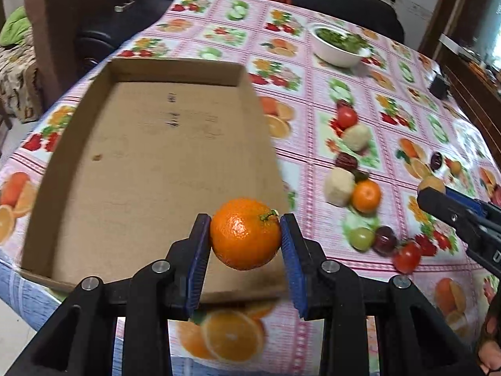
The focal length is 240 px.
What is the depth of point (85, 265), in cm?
15.0
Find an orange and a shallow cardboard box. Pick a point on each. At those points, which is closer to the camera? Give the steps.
Orange: at (244, 230), depth: about 10.1 cm
Shallow cardboard box: at (163, 140), depth: about 25.4 cm
Compare the depths: 10.1 < 25.4
Closer: orange
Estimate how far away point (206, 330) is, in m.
0.140
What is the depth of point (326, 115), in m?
0.350
